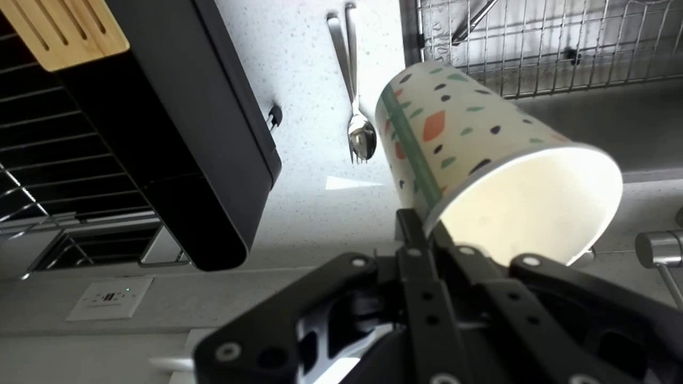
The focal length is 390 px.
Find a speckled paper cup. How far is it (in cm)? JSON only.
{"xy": [469, 125], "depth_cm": 15.6}
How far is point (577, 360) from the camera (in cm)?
7.4
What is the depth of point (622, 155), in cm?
54.0
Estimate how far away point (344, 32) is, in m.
0.398
